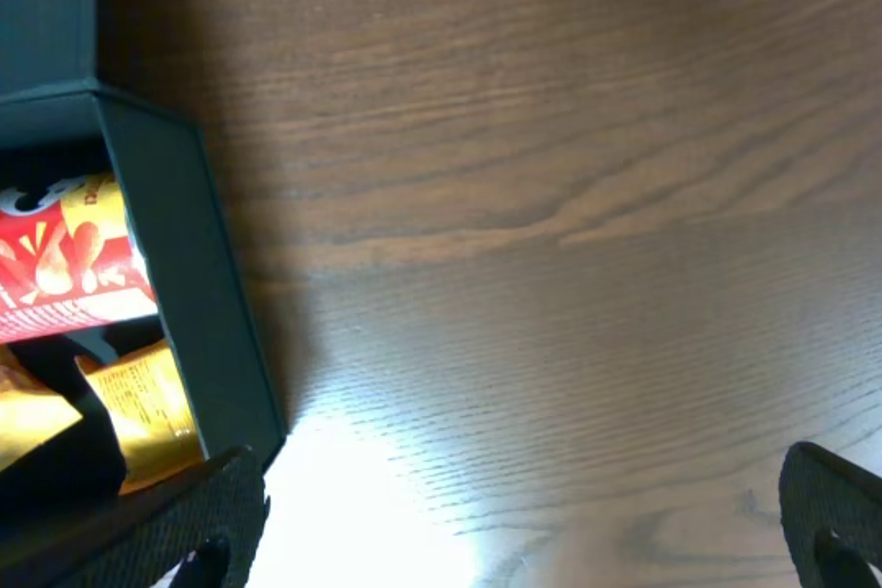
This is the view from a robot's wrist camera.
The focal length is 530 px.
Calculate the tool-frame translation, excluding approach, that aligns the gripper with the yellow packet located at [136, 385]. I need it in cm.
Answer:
You'd move 17.0 cm left and 6.6 cm down.
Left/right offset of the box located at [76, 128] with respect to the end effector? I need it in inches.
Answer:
It's 7.4 in left.
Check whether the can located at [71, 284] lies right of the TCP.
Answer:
No
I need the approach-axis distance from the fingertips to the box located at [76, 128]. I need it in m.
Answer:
Looks like 0.160 m.
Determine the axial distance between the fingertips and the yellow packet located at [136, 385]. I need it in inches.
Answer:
4.9 in along the approach axis.
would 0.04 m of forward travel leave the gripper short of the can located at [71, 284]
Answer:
Yes
